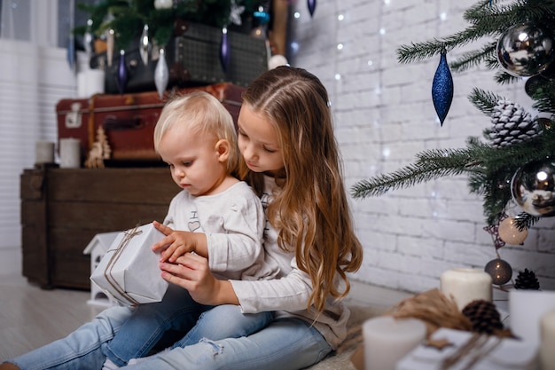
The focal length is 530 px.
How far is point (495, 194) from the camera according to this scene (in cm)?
123

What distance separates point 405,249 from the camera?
1.98m

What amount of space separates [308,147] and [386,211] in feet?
3.42

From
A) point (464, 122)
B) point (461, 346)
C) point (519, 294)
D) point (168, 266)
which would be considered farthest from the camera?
point (464, 122)

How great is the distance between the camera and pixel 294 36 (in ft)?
7.92

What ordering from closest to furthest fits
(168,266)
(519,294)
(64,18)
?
1. (519,294)
2. (168,266)
3. (64,18)

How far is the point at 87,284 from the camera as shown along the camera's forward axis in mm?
1907

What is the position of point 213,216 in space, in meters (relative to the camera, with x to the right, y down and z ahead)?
(-0.14, 0.07, 1.11)

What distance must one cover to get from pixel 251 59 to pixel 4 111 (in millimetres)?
1220

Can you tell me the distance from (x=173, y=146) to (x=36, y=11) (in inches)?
70.7

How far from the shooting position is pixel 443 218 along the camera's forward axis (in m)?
1.86

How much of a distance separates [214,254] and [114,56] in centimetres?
142

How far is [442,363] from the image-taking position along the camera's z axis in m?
0.58

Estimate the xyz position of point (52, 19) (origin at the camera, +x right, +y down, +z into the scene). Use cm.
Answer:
(-110, -81, 257)

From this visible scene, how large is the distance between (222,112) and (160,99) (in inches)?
28.7

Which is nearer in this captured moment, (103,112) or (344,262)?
(344,262)

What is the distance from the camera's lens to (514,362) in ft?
1.87

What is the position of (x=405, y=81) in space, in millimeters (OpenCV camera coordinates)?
(476, -385, 1957)

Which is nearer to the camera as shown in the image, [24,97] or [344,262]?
[344,262]

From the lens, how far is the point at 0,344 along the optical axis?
1333 mm

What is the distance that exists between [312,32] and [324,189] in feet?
4.62

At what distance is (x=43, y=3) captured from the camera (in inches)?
99.7

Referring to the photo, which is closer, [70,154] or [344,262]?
[344,262]
